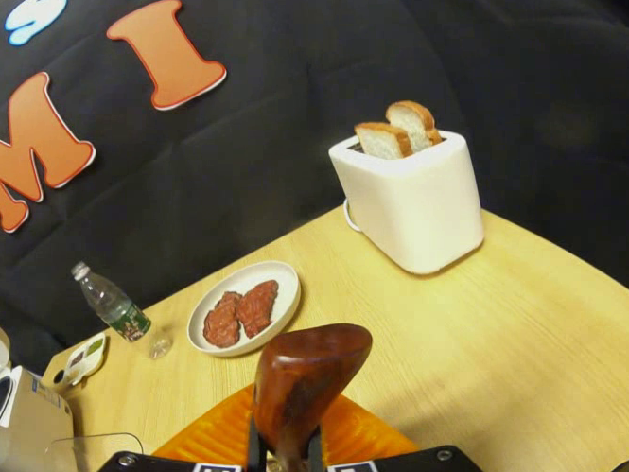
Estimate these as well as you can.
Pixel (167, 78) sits 47 cm from the camera.
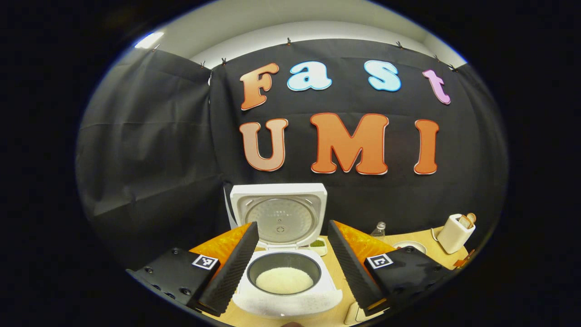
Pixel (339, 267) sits 43 cm from the camera.
